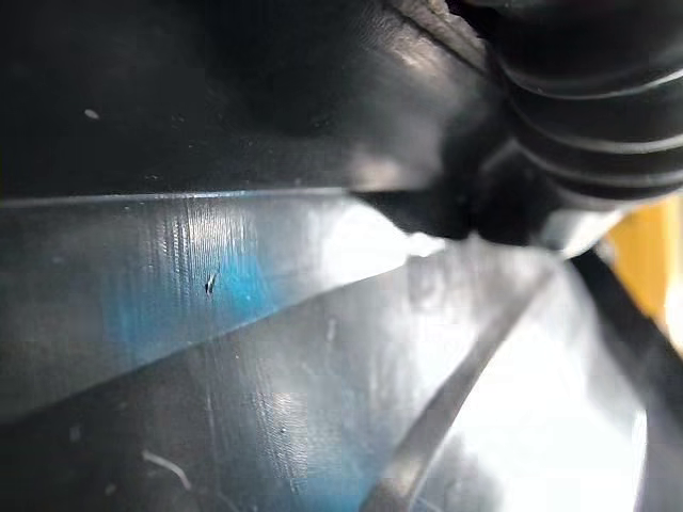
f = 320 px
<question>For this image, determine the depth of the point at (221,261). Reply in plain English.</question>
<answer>94 mm.</answer>
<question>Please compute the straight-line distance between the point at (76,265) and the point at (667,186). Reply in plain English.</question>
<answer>My estimate is 151 mm.</answer>
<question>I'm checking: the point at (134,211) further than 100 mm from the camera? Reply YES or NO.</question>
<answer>NO</answer>
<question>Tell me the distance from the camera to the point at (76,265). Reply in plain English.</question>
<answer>It's roughly 74 mm from the lens.</answer>
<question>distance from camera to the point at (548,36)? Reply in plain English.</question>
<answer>Around 72 mm.</answer>
